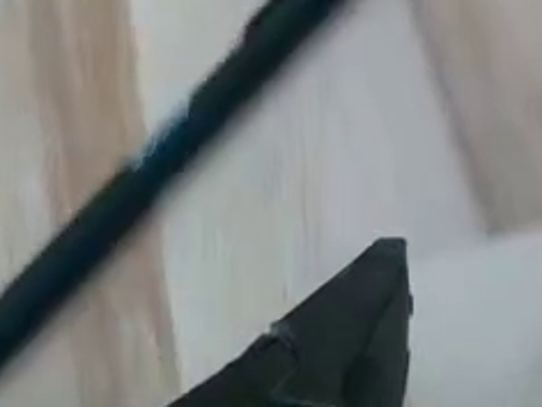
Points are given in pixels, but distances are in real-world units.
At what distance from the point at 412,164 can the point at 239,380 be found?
0.103 m

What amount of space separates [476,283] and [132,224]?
2.99 inches

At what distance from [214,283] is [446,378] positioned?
0.173ft

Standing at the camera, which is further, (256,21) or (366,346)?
(256,21)

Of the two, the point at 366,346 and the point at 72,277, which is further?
the point at 72,277

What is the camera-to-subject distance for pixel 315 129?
17.2cm

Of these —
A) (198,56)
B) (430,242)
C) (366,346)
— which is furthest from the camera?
(198,56)

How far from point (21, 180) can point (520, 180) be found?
11.4 centimetres

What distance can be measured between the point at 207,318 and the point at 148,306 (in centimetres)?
1.3

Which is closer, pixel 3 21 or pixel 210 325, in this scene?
pixel 210 325

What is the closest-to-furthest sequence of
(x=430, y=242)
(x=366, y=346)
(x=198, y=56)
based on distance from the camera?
(x=366, y=346)
(x=430, y=242)
(x=198, y=56)

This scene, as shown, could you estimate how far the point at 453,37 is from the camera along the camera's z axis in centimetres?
17.1

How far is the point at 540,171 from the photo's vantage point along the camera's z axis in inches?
6.10

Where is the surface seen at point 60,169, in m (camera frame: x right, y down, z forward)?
(-0.047, -0.008, 0.185)

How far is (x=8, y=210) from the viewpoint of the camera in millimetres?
185

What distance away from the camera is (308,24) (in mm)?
177

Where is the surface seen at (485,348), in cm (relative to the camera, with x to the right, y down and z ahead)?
(4.3, 2.9, 14.6)

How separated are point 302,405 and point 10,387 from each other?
121 millimetres

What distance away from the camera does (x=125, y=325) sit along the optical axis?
0.168 metres

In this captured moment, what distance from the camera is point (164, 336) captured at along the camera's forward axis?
0.165m

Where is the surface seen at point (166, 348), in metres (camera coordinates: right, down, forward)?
(-0.020, 0.030, 0.164)

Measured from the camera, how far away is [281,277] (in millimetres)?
162

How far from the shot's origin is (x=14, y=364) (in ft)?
0.561
